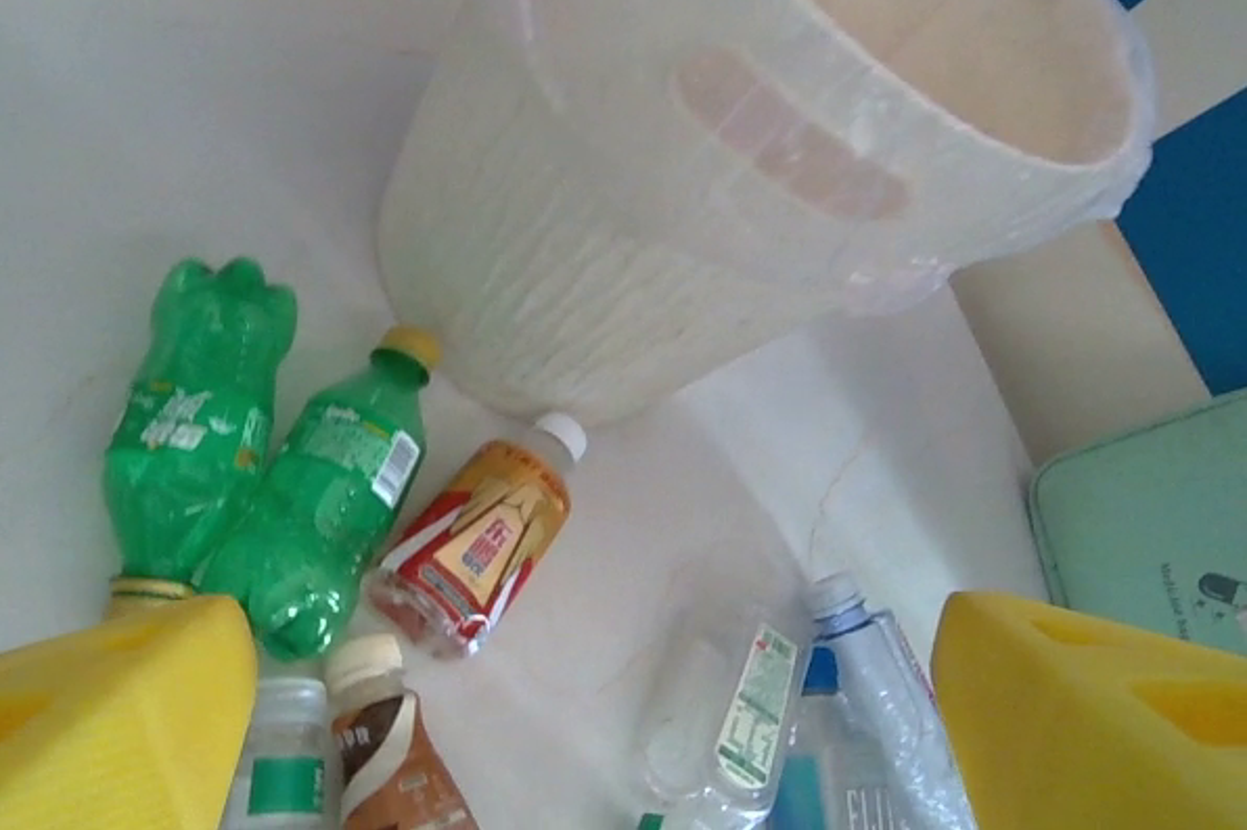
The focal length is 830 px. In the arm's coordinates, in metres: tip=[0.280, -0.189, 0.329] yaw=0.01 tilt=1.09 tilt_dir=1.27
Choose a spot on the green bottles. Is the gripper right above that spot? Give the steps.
Green bottles: at (201, 406)
Where the gripper would land: (195, 782)
Error right in the image ~ -0.035 m
Error up in the image ~ 0.130 m
Image right, in the arm's axes = (cos(yaw), sin(yaw)) = (cos(0.01), sin(0.01)) = (1.000, 0.010)
Image up, in the arm's axes = (-sin(yaw), cos(yaw)) = (-0.010, 1.000)
Move = error right * image right + error up * image up = -0.035 * (1.000, 0.010) + 0.130 * (-0.010, 1.000) = (-0.036, 0.130) m
Goal = tip + move = (0.280, -0.189) + (-0.036, 0.130) = (0.244, -0.059) m
Length of the move = sqrt((-0.036)**2 + 0.130**2) = 0.135 m
Lined up (within 0.02 m)? 0.135 >= 0.02, so no
